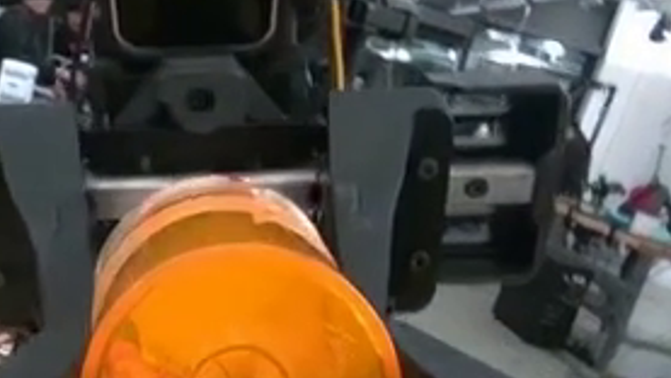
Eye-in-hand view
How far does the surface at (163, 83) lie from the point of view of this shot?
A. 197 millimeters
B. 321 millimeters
A. 197 millimeters
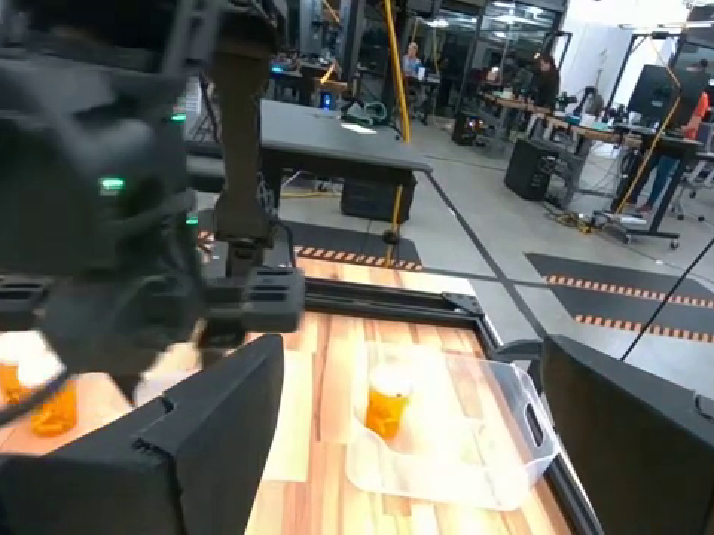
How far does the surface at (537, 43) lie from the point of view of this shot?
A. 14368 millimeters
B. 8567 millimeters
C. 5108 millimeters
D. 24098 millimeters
C. 5108 millimeters
